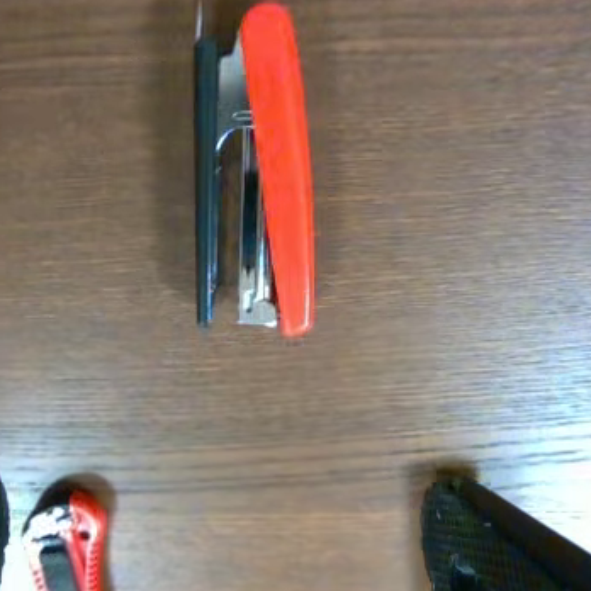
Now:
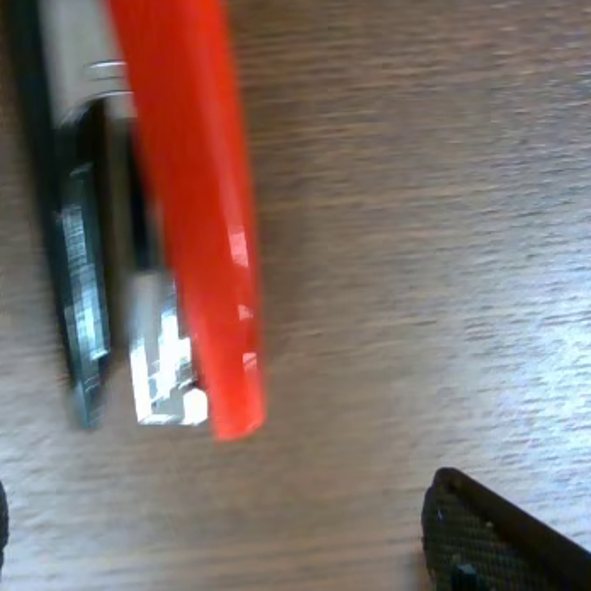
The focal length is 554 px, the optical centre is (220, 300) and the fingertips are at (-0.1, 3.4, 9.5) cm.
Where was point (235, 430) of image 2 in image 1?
[293, 327]
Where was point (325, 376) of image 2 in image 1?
[349, 313]
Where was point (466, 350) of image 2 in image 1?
[444, 299]
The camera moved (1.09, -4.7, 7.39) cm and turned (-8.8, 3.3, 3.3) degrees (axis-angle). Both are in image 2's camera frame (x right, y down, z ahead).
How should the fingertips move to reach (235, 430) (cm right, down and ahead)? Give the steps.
Match in image 1: (293, 327)
Lens distortion: small
Corrected for the turn = (293, 327) rotated by (8.8, -3.3, -3.3) degrees = (260, 238)
Parallax in y = 238 - 430 = -192 px
Pixels from centre = 238 - 300 = -62 px
Depth = (focal length * move down - pixels from centre * move ahead) / parallax = (554 * (-4.7) - (-62) * 7.39) / (-192) = (-2603.8 - (-458.18)) / (-192) = -2145.62 / (-192) = 11.2 cm
Right of the camera = (x - centre x) * depth / focal length = (235 - 220) * 11.2 / 554 = 0.3 cm
Down from the camera = (y - centre y) * depth / focal length = (430 - 300) * 11.2 / 554 = 2.6 cm
Offset = (right, down, depth) - fingertips = (0.3, 2.6, 11.2) - (-0.1, 3.4, 9.5) = (0.4, -0.8, 1.7) cm
Would closing now pinch that exact spot? no
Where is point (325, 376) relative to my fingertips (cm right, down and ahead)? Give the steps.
Match in image 1: (349, 313)
Lens distortion: small
Corrected for the turn = (349, 313) rotated by (8.8, -3.3, -3.3) degrees = (315, 221)
Parallax in y = 221 - 376 = -155 px
Pixels from centre = 221 - 300 = -79 px
Depth = (focal length * move down - pixels from centre * move ahead) / parallax = (554 * (-4.7) - (-79) * 7.39) / (-155) = (-2603.8 - (-583.81)) / (-155) = -2019.99 / (-155) = 13.0 cm
Right of the camera = (x - centre x) * depth / focal length = (325 - 220) * 13.0 / 554 = 2.5 cm
Down from the camera = (y - centre y) * depth / focal length = (376 - 300) * 13.0 / 554 = 1.8 cm
Offset = (right, down, depth) - fingertips = (2.5, 1.8, 13.0) - (-0.1, 3.4, 9.5) = (2.6, -1.6, 3.5) cm
Would closing now pinch that exact spot? no
